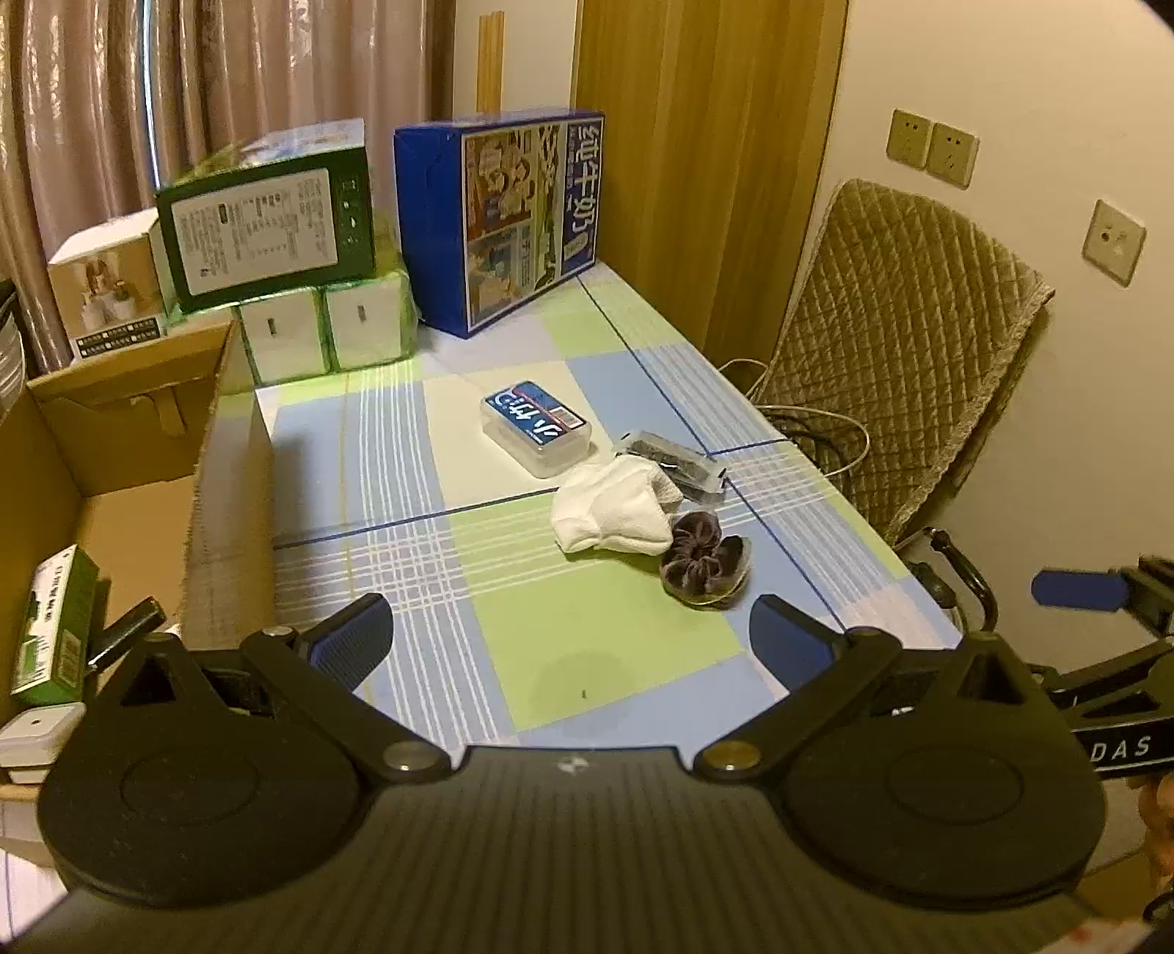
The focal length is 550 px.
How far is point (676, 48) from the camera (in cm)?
61.2
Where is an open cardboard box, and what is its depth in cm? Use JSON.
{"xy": [147, 456], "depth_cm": 36.1}
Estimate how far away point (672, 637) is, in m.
0.323
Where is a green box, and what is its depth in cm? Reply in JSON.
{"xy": [272, 221], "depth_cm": 39.7}
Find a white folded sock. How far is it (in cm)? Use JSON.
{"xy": [613, 511], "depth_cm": 34.9}
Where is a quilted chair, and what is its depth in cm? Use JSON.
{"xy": [903, 353], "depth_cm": 72.7}
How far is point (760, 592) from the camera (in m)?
0.352
